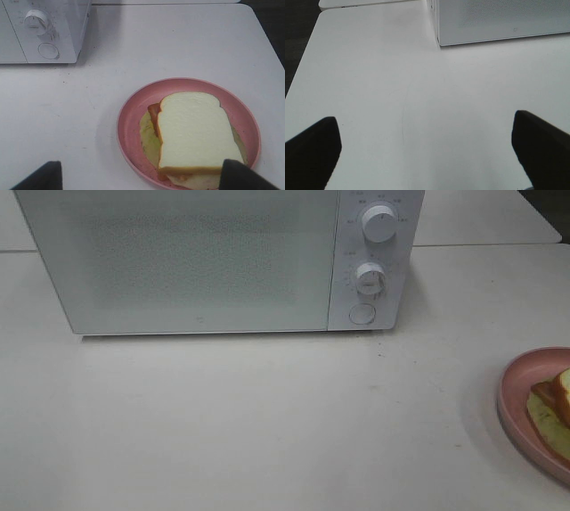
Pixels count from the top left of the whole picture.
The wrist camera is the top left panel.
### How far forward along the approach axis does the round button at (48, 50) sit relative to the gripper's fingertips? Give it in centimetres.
40.5 cm

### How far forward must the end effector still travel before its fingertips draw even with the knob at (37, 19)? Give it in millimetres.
355 mm

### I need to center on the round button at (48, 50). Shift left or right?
Left

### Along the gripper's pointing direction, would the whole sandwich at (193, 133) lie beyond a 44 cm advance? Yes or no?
No

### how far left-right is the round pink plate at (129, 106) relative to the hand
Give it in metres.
Left 0.011 m

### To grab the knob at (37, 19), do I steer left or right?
Left

